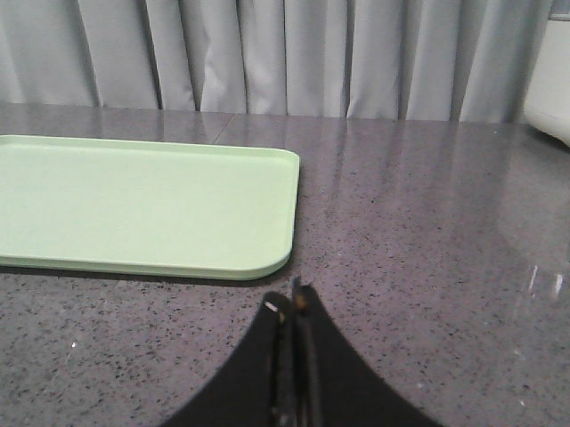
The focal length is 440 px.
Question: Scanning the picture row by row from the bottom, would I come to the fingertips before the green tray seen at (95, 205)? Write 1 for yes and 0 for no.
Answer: 1

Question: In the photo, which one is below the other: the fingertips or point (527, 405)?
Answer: point (527, 405)

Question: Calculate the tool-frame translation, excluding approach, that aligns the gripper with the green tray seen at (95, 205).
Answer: 6.6 inches to the left / 2.6 inches down

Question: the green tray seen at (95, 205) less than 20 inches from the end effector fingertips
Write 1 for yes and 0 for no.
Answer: 1

